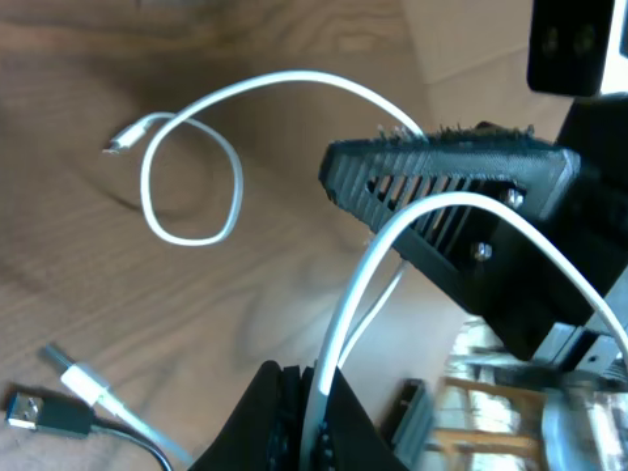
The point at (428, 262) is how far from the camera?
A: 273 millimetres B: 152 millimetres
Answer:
B: 152 millimetres
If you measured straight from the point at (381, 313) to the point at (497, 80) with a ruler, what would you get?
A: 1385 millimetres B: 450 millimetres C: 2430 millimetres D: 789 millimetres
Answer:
B: 450 millimetres
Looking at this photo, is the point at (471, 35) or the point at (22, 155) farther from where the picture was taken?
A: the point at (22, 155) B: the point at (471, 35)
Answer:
B: the point at (471, 35)
